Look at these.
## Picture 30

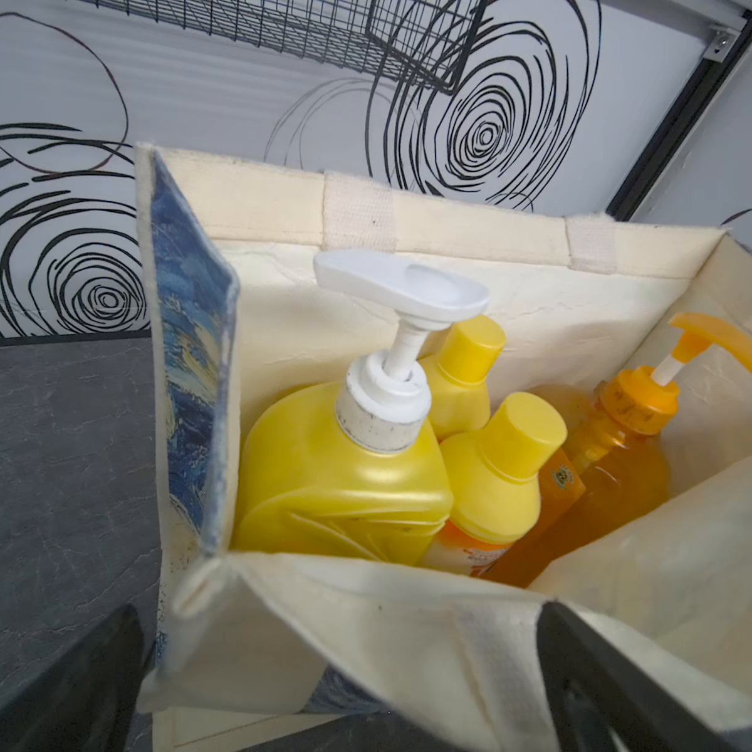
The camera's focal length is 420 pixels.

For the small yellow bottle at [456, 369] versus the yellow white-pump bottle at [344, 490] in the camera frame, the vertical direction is up.
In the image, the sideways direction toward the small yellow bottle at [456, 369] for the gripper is right.
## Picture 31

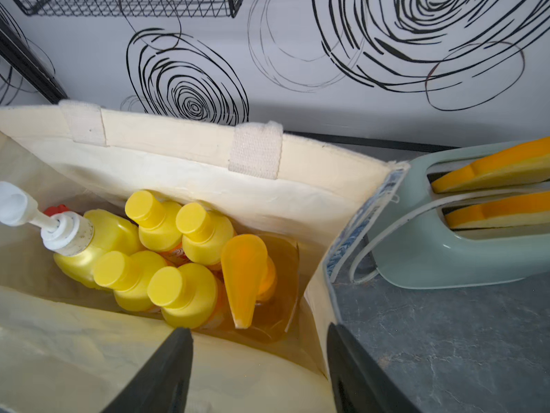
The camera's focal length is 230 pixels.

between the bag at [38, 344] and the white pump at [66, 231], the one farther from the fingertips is the white pump.
